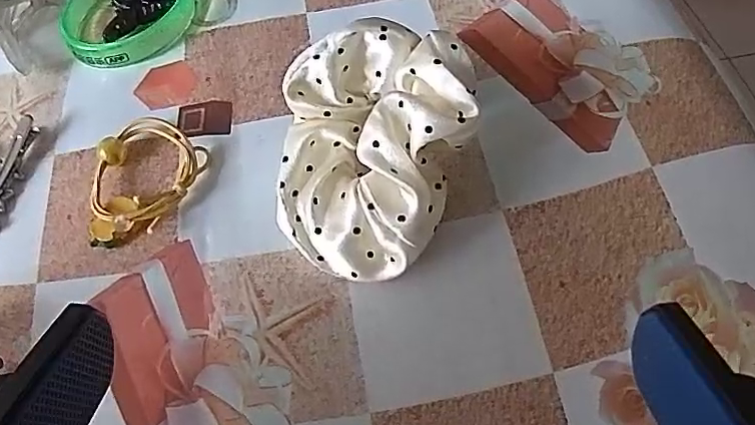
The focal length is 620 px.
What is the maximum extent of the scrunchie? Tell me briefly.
About 0.094 metres, I think.

